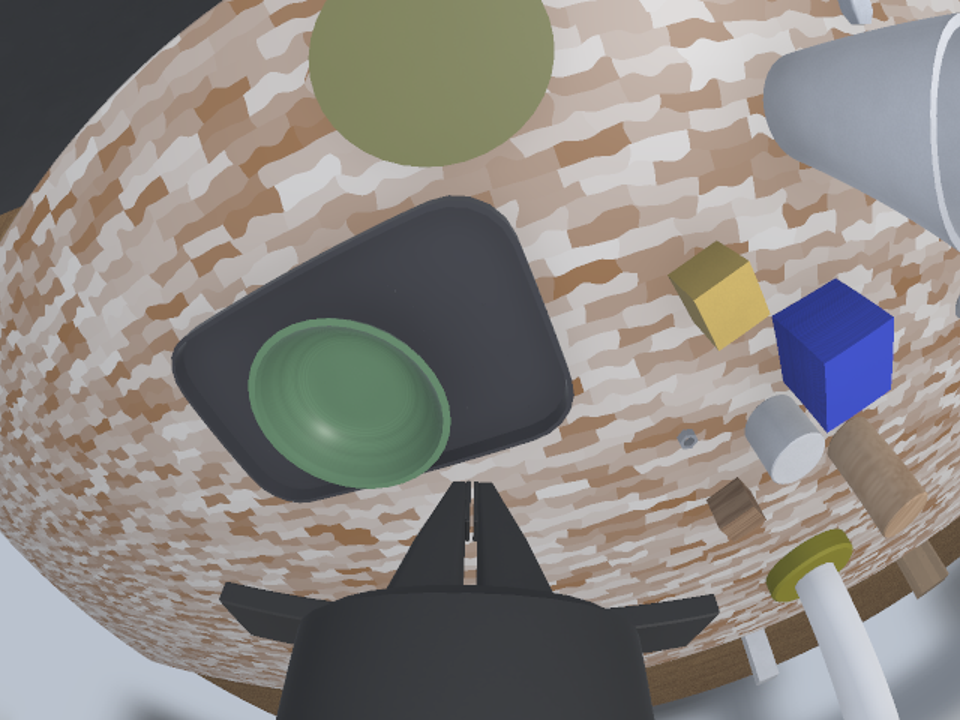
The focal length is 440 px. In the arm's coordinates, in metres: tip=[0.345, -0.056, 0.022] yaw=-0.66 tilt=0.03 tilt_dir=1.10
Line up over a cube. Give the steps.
Cube: pixel (836, 351)
Spot straight below the gripper: (476, 366)
Error right in the picture ≈ 0.147 m
Error up in the picture ≈ 0.034 m
Picture right, in the arm's axes = (cos(yaw), sin(yaw)) = (cos(-0.66), sin(-0.66)) = (0.790, -0.613)
Picture up, in the arm's axes = (-sin(yaw), cos(yaw)) = (0.613, 0.790)
Move = error right × picture right + error up × picture up = 0.147 × (0.790, -0.613) + 0.034 × (0.613, 0.790) = (0.137, -0.063) m
New position = tip + move = (0.345, -0.056) + (0.137, -0.063) = (0.482, -0.119) m
Distance to move = √(0.137² + (-0.063)²) = 0.151 m
Lined up before moving (within 0.02 m)? 0.151 ≥ 0.02, so no
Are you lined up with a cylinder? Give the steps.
Cylinder: pixel (783, 438)
Spot straight below the gripper: (476, 366)
Error right in the picture ≈ 0.152 m
Error up in the picture ≈ -0.023 m
Picture right, in the arm's axes = (cos(yaw), sin(yaw)) = (cos(-0.66), sin(-0.66)) = (0.790, -0.613)
Picture up, in the arm's axes = (-sin(yaw), cos(yaw)) = (0.613, 0.790)
Move = error right × picture right + error up × picture up = 0.152 × (0.790, -0.613) + (-0.023) × (0.613, 0.790) = (0.106, -0.111) m
New position = tip + move = (0.345, -0.056) + (0.106, -0.111) = (0.451, -0.167) m
Distance to move = √(0.106² + (-0.111)²) = 0.153 m
Lined up (within 0.02 m)? 0.153 ≥ 0.02, so no
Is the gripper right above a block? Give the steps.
Block: pixel (720, 293)
Spot straight below the gripper: (476, 366)
Error right in the picture ≈ 0.089 m
Error up in the picture ≈ 0.048 m
Picture right, in the arm's axes = (cos(yaw), sin(yaw)) = (cos(-0.66), sin(-0.66)) = (0.790, -0.613)
Picture up, in the arm's axes = (-sin(yaw), cos(yaw)) = (0.613, 0.790)
Move = error right × picture right + error up × picture up = 0.089 × (0.790, -0.613) + 0.048 × (0.613, 0.790) = (0.100, -0.017) m
New position = tip + move = (0.345, -0.056) + (0.100, -0.017) = (0.445, -0.073) m
Distance to move = √(0.100² + (-0.017)²) = 0.101 m
Lined up (within 0.02 m)? 0.101 ≥ 0.02, so no
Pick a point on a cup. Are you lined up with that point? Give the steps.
Cup: pixel (875, 143)
Spot straight below the gripper: (476, 366)
Error right in the picture ≈ 0.108 m
Error up in the picture ≈ 0.113 m
Picture right, in the arm's axes = (cos(yaw), sin(yaw)) = (cos(-0.66), sin(-0.66)) = (0.790, -0.613)
Picture up, in the arm's axes = (-sin(yaw), cos(yaw)) = (0.613, 0.790)
Move = error right × picture right + error up × picture up = 0.108 × (0.790, -0.613) + 0.113 × (0.613, 0.790) = (0.155, 0.023) m
New position = tip + move = (0.345, -0.056) + (0.155, 0.023) = (0.500, -0.033) m
Distance to move = √(0.155² + 0.023²) = 0.157 m
Lined up (within 0.02 m)? 0.157 ≥ 0.02, so no
